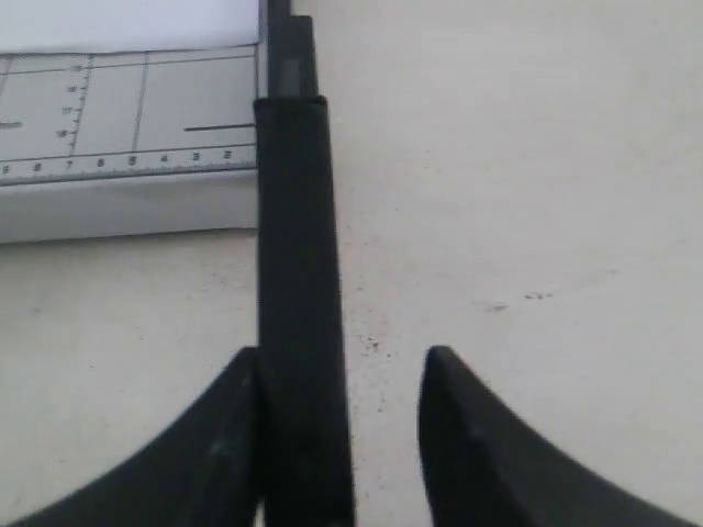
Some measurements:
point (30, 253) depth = 20.3 centimetres.
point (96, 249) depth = 20.3 centimetres.
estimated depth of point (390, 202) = 20.8 centimetres.
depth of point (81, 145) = 18.0 centimetres.
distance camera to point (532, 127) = 22.4 centimetres.
